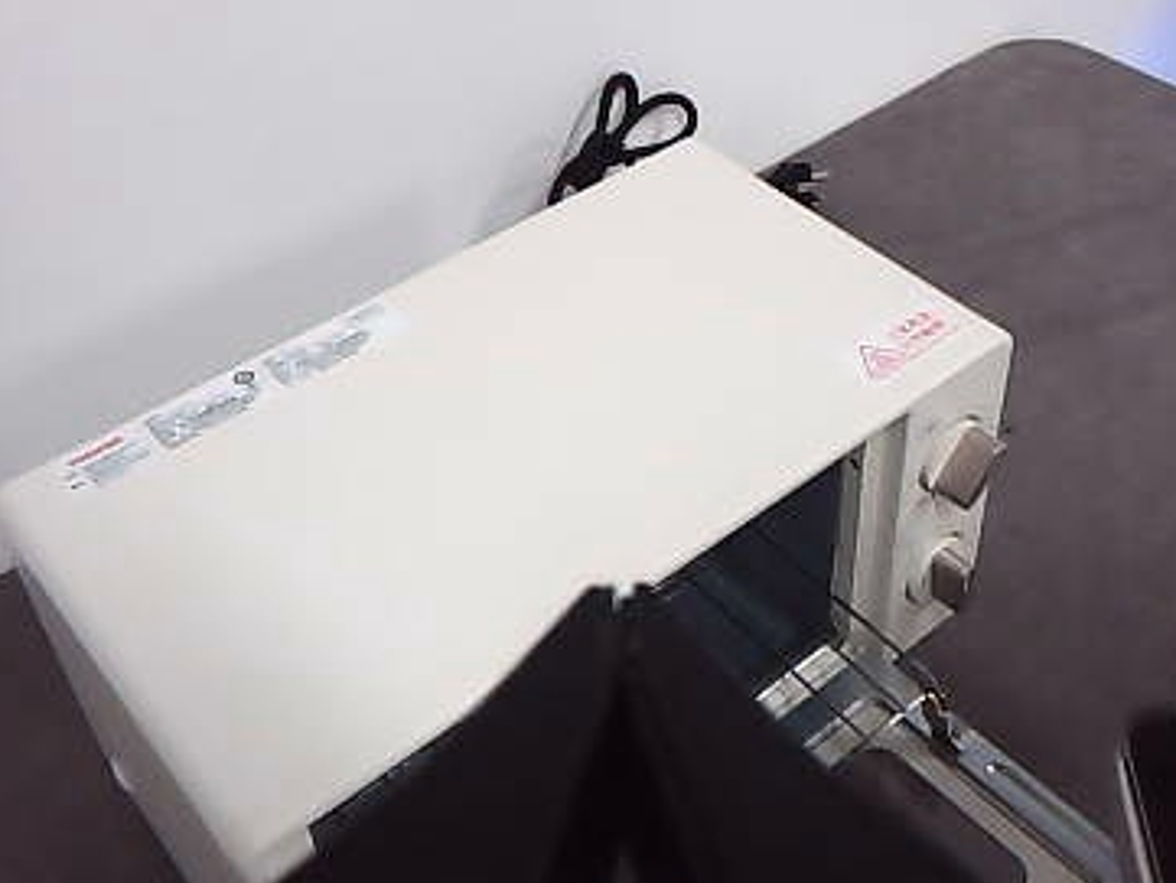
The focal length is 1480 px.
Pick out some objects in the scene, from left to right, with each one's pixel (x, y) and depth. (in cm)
- black power cord: [620, 109], 95.0 cm
- black power cord: [799, 180], 105.4 cm

